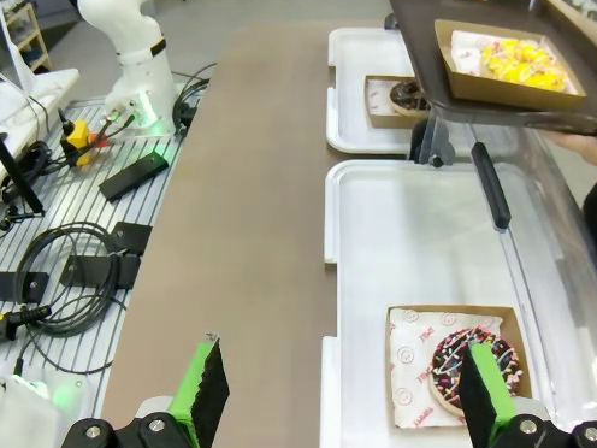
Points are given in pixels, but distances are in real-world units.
spatial distance pixel column 179, row 443 to pixel column 118, row 169 ... 941 mm
depth excess of pixel column 235, row 1 over pixel column 118, row 169 ... 2845 mm
sensor-to-pixel column 6, row 9 distance ... 2612 mm
